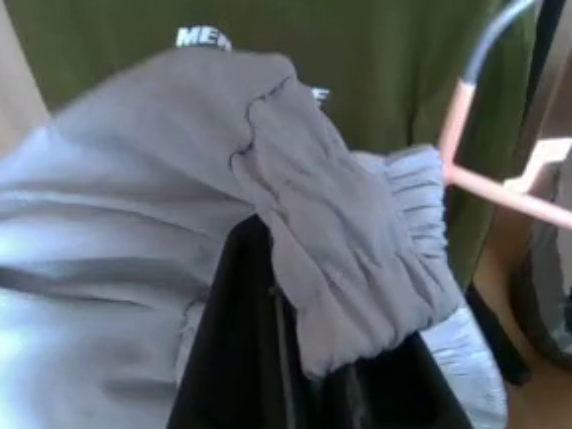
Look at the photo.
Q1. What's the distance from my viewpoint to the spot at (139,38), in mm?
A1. 583 mm

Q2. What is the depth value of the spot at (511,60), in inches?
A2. 18.4 in

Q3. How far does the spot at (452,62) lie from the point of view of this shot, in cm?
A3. 47.0 cm

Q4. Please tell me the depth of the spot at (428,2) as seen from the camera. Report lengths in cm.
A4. 44.4 cm

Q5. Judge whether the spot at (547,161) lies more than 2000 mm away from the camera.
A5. no

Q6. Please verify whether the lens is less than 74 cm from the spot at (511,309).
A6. no

